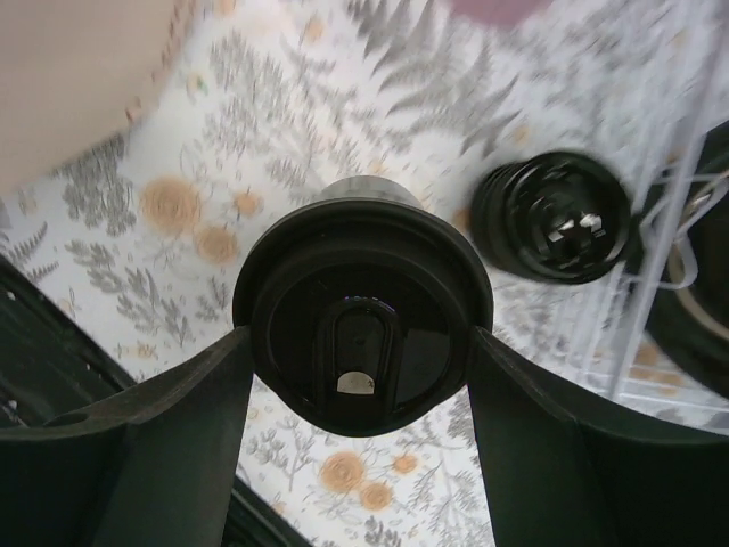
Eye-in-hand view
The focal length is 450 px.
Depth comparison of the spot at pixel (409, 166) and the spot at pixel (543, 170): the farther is the spot at pixel (409, 166).
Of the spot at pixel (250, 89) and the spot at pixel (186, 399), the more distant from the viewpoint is the spot at pixel (250, 89).
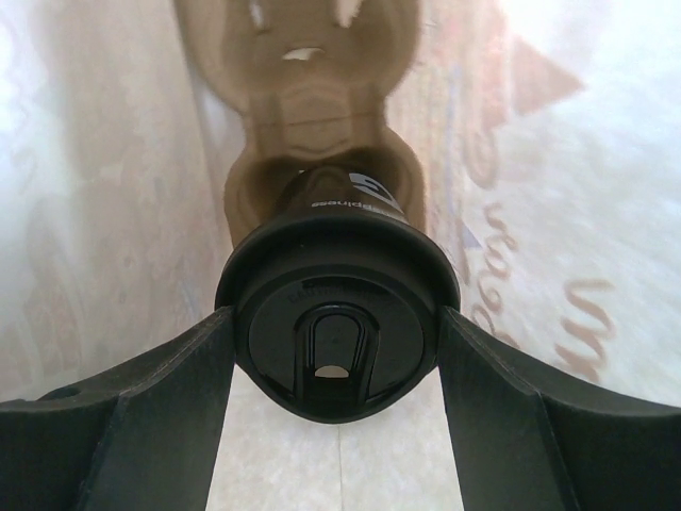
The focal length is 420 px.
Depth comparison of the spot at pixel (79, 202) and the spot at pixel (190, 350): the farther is the spot at pixel (79, 202).
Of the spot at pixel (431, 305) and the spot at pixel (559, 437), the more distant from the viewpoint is the spot at pixel (431, 305).
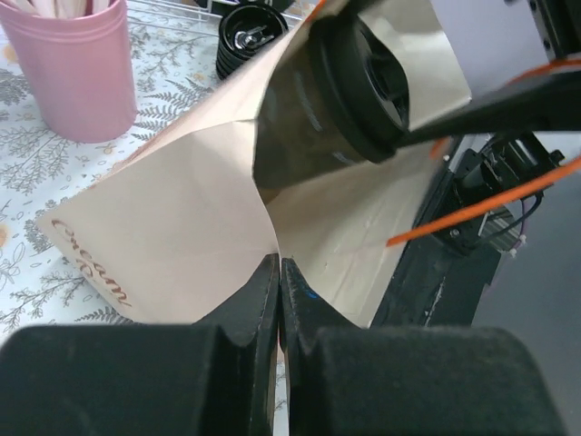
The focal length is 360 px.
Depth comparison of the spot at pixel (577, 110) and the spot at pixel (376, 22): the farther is the spot at pixel (376, 22).
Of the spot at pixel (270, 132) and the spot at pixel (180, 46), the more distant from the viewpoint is the spot at pixel (180, 46).
